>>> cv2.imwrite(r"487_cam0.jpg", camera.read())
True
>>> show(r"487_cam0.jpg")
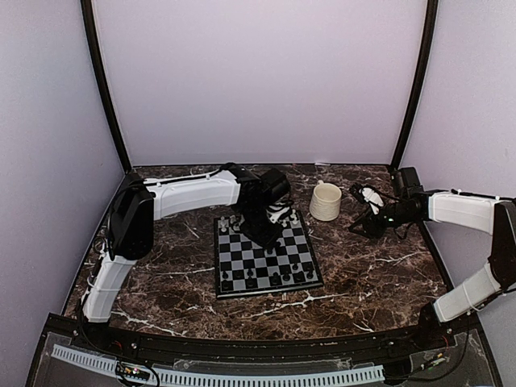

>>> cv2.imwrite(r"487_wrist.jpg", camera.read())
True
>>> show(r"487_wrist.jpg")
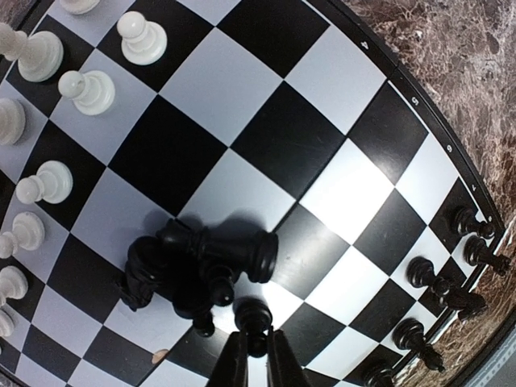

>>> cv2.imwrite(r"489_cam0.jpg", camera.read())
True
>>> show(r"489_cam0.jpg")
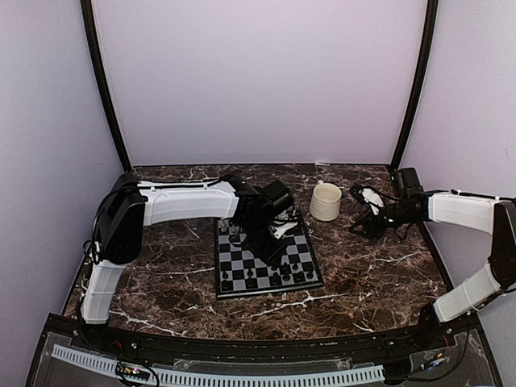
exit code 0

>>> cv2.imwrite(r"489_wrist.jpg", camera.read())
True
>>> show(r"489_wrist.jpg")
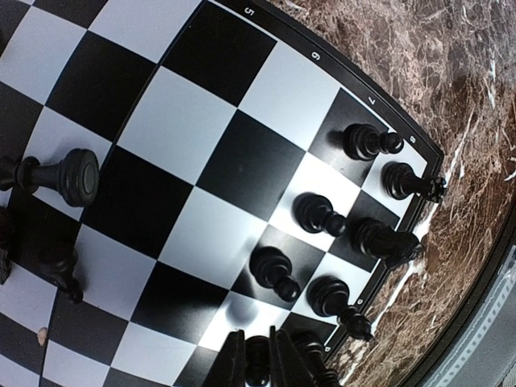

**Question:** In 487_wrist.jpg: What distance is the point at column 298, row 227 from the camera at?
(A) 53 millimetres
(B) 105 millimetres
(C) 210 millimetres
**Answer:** (B)

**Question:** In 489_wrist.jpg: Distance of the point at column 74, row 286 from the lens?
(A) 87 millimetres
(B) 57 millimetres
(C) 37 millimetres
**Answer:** (A)

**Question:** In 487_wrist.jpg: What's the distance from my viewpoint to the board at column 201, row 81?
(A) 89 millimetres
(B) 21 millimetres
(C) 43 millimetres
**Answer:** (A)

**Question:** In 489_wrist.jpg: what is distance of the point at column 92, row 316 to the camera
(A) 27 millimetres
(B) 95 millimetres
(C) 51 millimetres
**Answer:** (B)

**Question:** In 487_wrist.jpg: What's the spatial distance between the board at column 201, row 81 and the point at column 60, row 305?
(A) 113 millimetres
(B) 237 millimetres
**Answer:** (A)

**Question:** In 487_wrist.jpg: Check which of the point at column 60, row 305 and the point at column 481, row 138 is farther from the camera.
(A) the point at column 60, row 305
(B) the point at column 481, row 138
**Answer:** (B)

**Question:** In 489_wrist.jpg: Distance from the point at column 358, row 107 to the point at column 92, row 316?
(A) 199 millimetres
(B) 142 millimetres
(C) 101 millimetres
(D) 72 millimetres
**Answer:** (B)

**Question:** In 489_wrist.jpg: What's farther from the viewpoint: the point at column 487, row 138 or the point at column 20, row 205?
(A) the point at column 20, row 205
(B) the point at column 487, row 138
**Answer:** (B)

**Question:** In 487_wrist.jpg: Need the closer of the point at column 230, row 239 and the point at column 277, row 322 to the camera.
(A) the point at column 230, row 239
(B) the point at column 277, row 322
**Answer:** (A)

